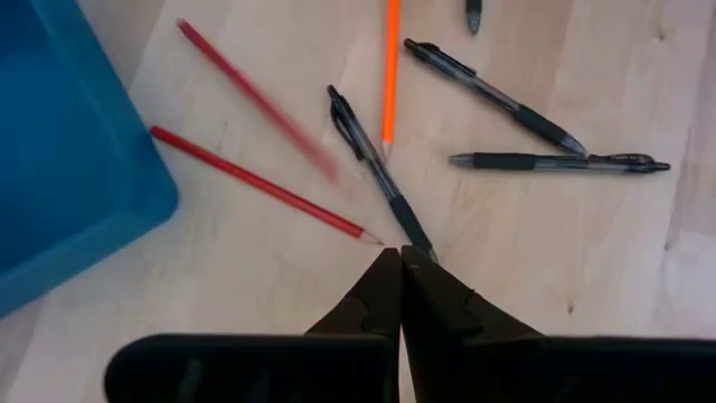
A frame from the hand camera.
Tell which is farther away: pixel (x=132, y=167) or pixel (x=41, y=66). pixel (x=41, y=66)
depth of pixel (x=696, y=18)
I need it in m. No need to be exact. 0.25
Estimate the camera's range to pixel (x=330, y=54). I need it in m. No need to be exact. 0.25
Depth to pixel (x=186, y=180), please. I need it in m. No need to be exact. 0.24
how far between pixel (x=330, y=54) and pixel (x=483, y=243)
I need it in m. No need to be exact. 0.16
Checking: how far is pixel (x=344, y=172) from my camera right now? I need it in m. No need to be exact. 0.24
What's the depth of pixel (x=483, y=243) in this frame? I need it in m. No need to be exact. 0.23
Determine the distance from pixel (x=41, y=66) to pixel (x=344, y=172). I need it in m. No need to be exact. 0.23
